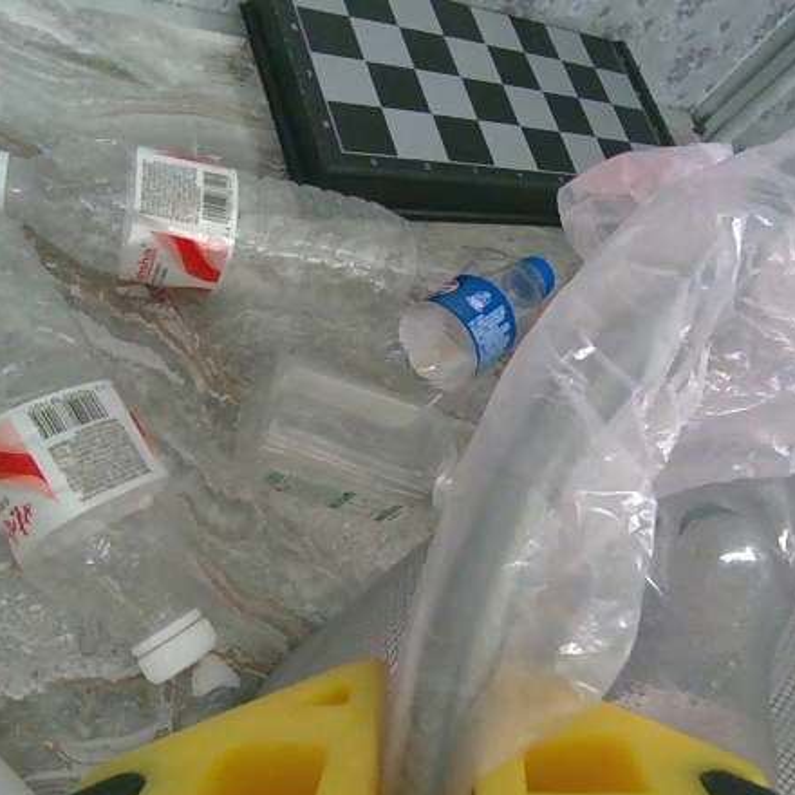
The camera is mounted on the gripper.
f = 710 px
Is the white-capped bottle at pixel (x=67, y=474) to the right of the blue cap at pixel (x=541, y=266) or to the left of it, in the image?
Left

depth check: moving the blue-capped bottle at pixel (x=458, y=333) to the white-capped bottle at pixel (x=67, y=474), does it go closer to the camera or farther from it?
Closer

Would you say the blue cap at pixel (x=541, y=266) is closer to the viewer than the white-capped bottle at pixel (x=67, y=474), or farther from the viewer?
Farther

